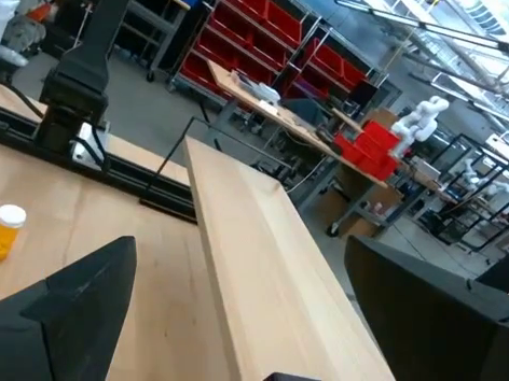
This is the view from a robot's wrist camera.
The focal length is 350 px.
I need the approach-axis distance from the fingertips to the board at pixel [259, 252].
Along the gripper's pointing direction, the board at pixel [259, 252] lies ahead of the fingertips by 232 millimetres.

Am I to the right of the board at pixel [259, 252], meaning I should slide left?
No.

